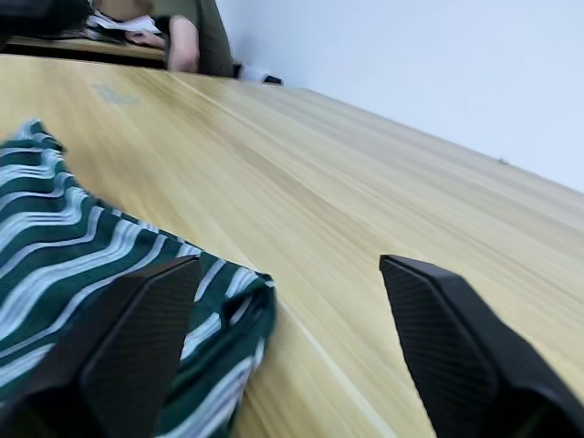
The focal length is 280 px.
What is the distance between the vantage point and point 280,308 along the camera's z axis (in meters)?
0.180

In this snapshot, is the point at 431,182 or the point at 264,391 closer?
the point at 264,391

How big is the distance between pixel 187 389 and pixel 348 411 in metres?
0.079

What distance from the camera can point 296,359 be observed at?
155 mm

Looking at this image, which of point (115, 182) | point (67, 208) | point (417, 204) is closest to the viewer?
point (67, 208)

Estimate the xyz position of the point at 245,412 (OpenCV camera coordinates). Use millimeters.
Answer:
(-22, 82, 129)

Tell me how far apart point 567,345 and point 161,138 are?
0.470 metres

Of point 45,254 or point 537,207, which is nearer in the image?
point 45,254

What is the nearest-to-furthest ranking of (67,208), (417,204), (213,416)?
1. (213,416)
2. (67,208)
3. (417,204)

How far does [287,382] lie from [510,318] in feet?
0.610

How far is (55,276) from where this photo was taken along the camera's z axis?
0.154m

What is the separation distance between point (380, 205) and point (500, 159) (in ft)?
1.476

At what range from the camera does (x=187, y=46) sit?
835 millimetres

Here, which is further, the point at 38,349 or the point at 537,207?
the point at 537,207

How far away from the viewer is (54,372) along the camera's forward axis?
49mm

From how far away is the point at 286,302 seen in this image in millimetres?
185

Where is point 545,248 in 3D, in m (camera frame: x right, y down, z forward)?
(0.292, 0.015, 0.319)

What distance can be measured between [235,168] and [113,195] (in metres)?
0.140

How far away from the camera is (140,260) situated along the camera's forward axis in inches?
6.99

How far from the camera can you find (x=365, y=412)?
0.139m

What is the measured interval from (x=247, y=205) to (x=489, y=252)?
255mm

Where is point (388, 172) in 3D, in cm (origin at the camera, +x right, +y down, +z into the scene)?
(14.9, -9.8, 43.0)

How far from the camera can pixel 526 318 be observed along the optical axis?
0.217m
